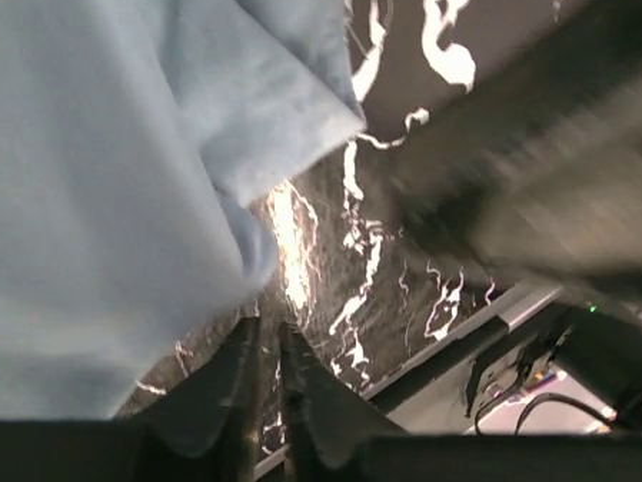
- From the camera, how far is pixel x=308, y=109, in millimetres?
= 142
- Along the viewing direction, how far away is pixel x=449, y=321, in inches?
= 12
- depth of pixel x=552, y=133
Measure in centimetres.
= 8
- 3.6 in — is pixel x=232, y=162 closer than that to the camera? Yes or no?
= No.
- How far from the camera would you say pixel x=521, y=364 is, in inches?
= 16
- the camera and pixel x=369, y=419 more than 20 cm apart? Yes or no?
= No.
